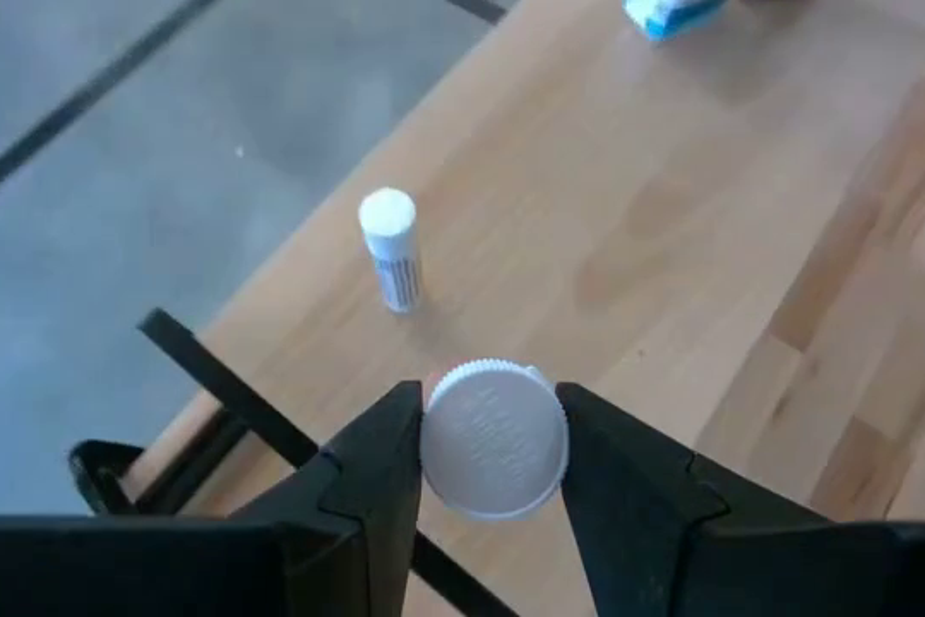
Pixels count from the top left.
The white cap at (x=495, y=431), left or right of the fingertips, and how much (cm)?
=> left 0.2cm
